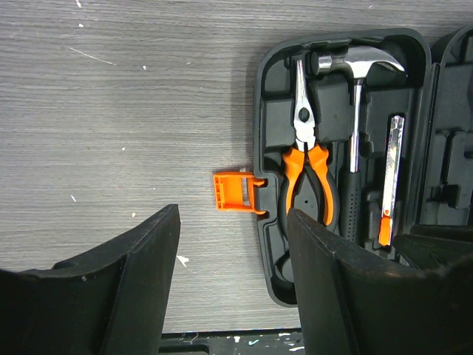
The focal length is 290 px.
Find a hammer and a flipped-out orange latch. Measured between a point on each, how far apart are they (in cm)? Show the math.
Hammer: pixel (355, 61), depth ≈ 23.0 cm
Flipped-out orange latch: pixel (227, 181), depth ≈ 27.4 cm
Offset in the image plane ≈ 14.2 cm
Depth offset = 27.4 − 23.0 = 4.4 cm
Distance = √(offset in the image plane² + depth offset²) = √(14.2² + 4.4²) = 14.9 cm
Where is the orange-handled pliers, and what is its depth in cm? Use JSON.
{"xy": [304, 121], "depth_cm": 24.7}
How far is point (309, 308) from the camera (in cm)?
10.2
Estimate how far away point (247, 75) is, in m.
0.25
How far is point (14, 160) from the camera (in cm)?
25.5
